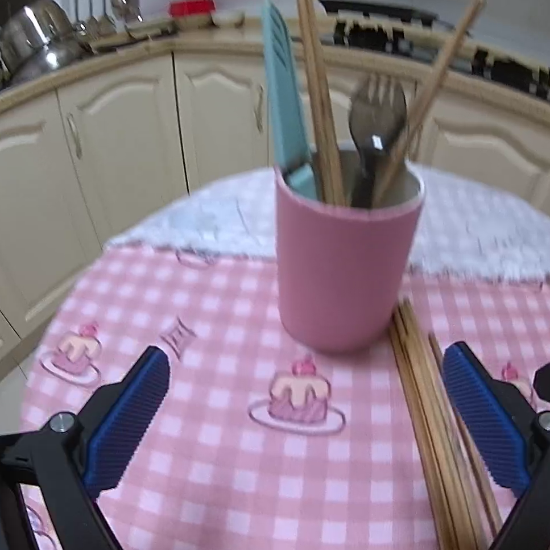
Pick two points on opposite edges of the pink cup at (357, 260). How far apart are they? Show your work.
True size ≈ 7.3 cm
Opposite edges: (277, 261), (407, 260)
Size in pixels = √((407 − 277)² + (261 − 260)²) = 130 px
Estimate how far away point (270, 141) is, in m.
0.99
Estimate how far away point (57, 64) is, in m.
0.75
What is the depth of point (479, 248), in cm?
30.7
